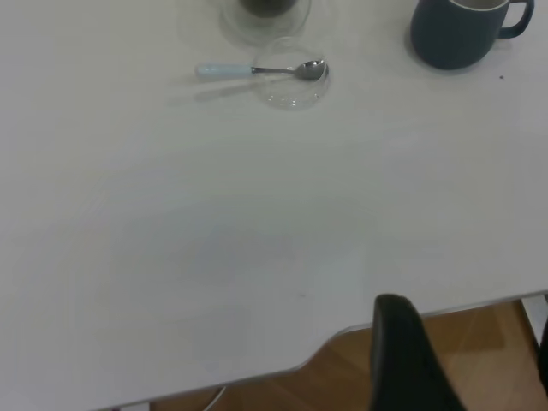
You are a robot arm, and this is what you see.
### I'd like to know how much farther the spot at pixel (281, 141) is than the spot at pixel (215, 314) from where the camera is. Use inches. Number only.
3.1

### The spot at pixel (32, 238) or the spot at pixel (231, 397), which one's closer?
spot at pixel (32, 238)

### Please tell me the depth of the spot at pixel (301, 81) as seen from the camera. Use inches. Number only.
23.1

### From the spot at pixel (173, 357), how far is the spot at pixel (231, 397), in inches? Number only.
37.3

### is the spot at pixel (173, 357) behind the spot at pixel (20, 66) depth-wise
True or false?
false

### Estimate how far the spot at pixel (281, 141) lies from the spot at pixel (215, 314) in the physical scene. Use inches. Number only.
7.7

